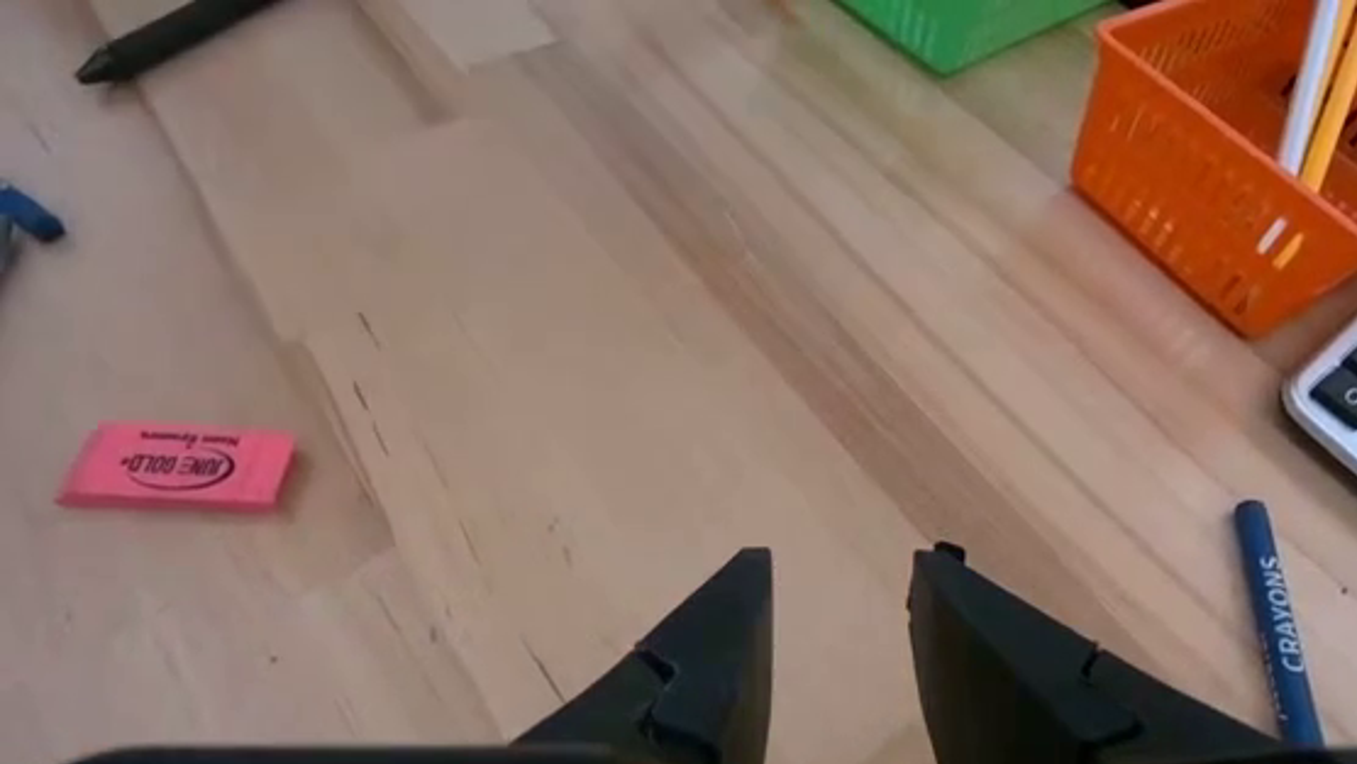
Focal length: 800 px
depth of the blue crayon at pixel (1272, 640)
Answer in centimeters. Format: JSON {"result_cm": 20.4}
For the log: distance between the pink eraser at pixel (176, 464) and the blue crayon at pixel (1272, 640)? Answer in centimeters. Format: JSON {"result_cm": 27.6}
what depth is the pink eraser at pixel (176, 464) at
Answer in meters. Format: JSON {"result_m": 0.187}
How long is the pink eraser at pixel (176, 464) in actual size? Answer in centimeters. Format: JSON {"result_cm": 4.8}
